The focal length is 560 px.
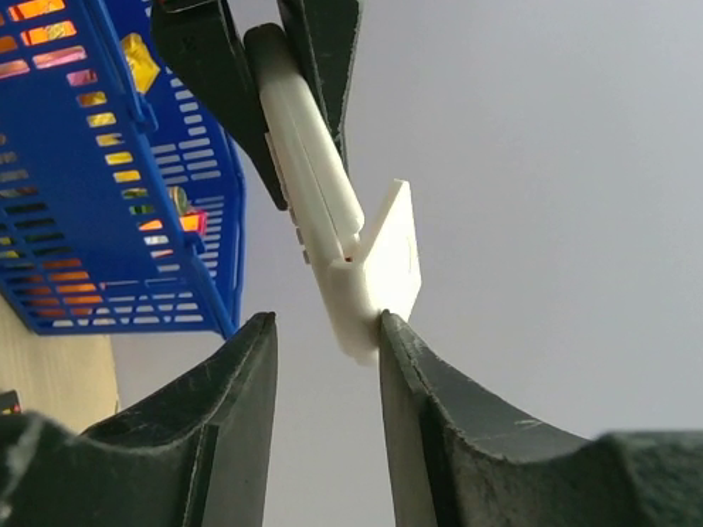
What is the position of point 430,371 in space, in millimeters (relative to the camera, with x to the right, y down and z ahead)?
(14, 19, 99)

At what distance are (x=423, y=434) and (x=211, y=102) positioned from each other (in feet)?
0.46

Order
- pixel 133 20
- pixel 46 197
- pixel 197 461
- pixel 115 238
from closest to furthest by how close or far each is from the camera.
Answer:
1. pixel 197 461
2. pixel 46 197
3. pixel 115 238
4. pixel 133 20

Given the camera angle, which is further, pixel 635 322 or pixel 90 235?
pixel 635 322

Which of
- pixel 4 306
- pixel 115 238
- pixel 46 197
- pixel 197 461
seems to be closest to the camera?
pixel 197 461

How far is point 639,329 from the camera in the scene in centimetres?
69.6

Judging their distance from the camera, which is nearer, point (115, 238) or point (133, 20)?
point (115, 238)

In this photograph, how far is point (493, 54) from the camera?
0.72 metres

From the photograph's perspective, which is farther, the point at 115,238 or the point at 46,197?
the point at 115,238

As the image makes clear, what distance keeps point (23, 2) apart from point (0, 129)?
10.3 centimetres

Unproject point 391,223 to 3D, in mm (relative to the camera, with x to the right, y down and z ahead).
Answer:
(11, -11, 153)

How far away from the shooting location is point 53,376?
0.58 m

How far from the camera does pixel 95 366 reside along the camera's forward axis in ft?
2.20

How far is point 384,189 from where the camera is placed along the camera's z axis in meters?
0.73

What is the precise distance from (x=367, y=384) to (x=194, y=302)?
1.020 ft

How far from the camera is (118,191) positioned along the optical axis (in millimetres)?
430

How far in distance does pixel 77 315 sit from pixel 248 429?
499mm

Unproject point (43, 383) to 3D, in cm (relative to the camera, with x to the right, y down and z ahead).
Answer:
(-31.5, 12.3, 55.7)

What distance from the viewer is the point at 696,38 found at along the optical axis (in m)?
0.70

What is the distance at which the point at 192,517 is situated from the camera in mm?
60

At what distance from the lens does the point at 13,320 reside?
1.720 feet

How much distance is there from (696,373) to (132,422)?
768 millimetres

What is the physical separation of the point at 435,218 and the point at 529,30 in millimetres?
272
